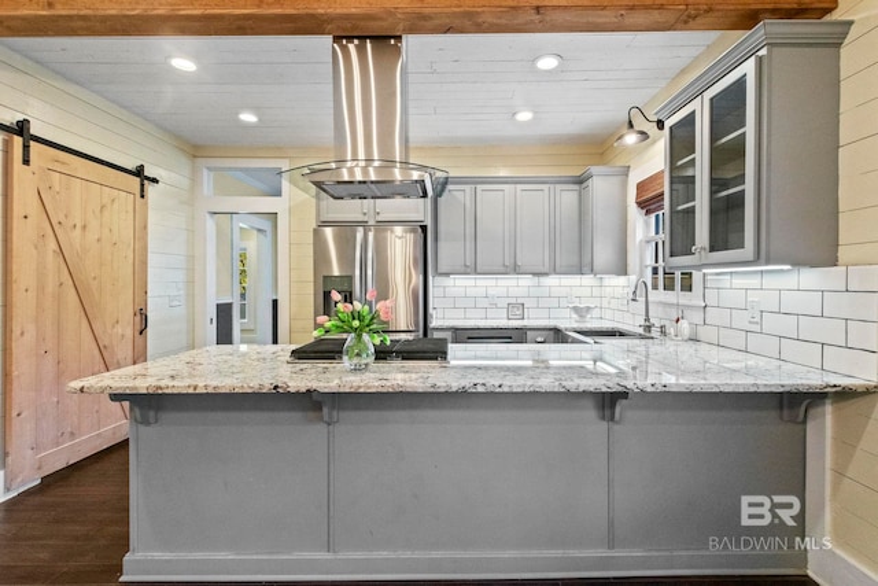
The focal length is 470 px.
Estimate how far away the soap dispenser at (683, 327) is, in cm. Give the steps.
Opposite edges: (682, 315), (684, 340)
Real size ~ 15.9 cm
Size in the image = sqrt((684 - 682)**2 + (340 - 315)**2) = 25 px
Depth = focal length * real size / size in the image = 470 * 15.9 / 25 = 298.9 cm
